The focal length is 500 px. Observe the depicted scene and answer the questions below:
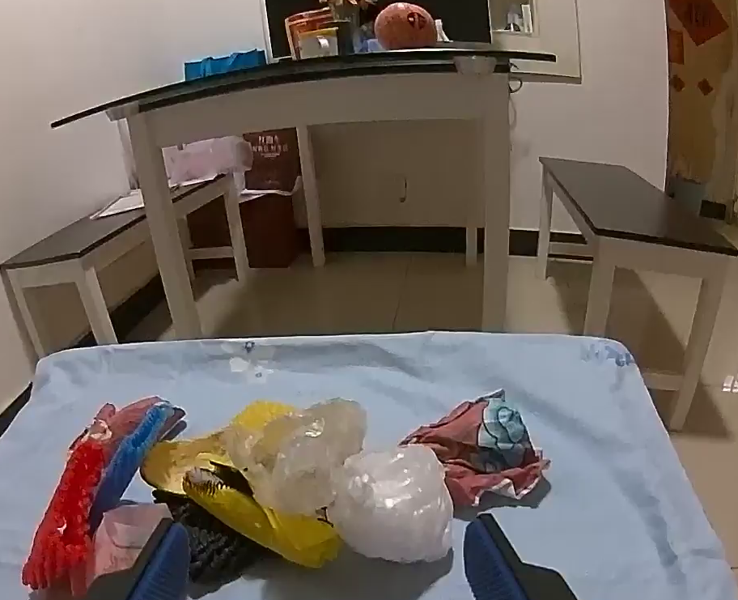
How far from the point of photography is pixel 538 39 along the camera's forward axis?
1621mm

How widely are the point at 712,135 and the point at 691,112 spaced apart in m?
0.207

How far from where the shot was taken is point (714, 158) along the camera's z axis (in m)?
2.600

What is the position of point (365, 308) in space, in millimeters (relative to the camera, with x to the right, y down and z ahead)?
(-12, 29, 1610)

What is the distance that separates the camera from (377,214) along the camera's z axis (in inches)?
79.55

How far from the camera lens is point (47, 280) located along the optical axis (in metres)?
1.021

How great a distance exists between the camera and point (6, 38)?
0.960m

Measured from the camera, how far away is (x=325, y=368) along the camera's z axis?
0.395 m

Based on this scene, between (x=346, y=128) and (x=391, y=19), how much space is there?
1345 mm

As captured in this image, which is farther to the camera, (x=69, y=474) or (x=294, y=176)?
(x=294, y=176)

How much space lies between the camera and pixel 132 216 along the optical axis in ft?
4.010

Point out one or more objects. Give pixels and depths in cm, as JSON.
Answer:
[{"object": "yellow bag", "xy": [285, 529], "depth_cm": 20.7}]

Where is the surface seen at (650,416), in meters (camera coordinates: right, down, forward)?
(0.203, 0.073, 0.310)

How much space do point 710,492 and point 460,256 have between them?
52.61 inches

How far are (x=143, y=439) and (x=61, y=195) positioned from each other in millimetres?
1358

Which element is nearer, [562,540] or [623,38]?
[562,540]

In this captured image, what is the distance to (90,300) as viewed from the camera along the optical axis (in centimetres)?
103.5

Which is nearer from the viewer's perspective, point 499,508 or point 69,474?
point 69,474
